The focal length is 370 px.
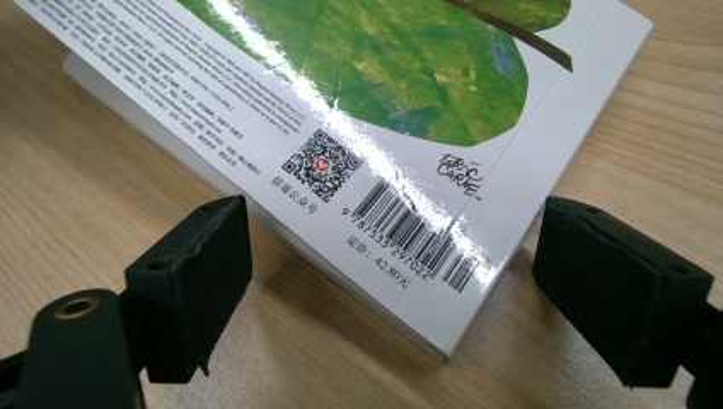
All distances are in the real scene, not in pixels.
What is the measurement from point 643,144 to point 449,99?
0.216ft

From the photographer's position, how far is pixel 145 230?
118 millimetres

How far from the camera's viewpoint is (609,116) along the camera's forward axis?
0.122 m

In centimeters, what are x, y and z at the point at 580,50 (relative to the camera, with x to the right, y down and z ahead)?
(6.8, -4.8, 11.4)

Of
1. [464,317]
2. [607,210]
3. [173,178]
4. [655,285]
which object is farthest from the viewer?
[173,178]

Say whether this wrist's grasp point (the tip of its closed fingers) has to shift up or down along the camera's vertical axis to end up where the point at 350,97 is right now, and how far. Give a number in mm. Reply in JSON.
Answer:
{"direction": "up", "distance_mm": 37}

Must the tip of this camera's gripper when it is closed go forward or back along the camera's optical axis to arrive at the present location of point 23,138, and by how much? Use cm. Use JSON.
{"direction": "forward", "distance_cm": 3.0}

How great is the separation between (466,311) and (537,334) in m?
0.022

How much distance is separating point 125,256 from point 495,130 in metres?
0.117

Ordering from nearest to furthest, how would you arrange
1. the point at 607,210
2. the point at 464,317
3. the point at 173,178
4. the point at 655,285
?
1. the point at 655,285
2. the point at 464,317
3. the point at 607,210
4. the point at 173,178

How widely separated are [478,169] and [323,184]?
0.042 metres

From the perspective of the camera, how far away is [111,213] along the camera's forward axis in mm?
122

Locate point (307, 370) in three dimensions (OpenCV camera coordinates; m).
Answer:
(-0.013, 0.042, 0.094)

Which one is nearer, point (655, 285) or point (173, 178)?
point (655, 285)

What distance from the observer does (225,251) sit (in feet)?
0.248

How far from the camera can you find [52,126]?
0.144 m

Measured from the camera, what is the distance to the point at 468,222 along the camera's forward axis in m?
0.094

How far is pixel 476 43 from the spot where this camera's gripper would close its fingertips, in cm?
6.2

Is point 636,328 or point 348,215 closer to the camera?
point 636,328

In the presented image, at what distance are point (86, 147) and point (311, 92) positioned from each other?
0.095 meters

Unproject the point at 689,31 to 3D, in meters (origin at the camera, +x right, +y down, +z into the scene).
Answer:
(0.122, -0.064, 0.137)

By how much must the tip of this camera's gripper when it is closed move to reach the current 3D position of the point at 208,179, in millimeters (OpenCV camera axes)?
(-59, -15, 9)

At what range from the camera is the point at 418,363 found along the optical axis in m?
0.092

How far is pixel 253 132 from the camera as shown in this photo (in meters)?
0.100

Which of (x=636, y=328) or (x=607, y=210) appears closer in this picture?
(x=636, y=328)

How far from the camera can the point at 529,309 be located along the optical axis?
9.6 centimetres

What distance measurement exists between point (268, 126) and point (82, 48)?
61mm
